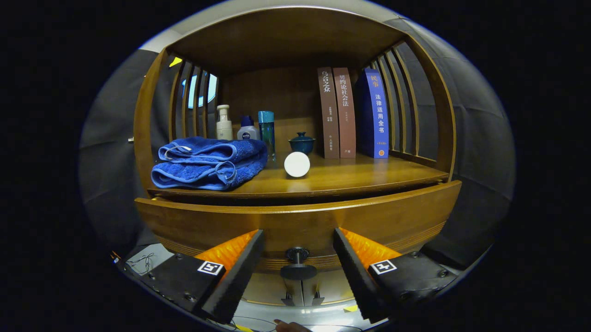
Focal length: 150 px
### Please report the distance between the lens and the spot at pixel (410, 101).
around 22.5 centimetres

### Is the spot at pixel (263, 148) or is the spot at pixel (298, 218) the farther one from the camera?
the spot at pixel (263, 148)

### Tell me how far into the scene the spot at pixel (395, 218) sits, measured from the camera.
around 12.9 centimetres

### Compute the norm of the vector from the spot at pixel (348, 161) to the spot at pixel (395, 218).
around 19.6 centimetres

